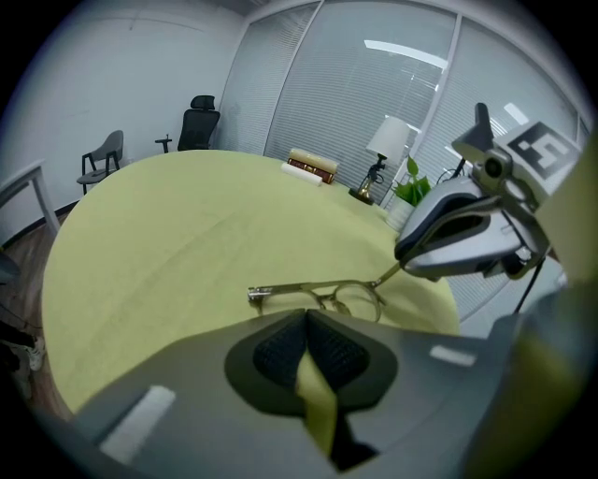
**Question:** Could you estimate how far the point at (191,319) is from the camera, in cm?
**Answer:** 8.3cm.

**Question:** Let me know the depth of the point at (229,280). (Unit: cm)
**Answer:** 12.1cm.

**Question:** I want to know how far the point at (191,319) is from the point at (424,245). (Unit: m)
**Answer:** 0.195m.

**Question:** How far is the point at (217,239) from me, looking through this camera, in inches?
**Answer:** 6.0in.

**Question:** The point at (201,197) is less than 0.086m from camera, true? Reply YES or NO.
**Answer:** NO.

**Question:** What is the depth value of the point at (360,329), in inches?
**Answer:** 2.7in.

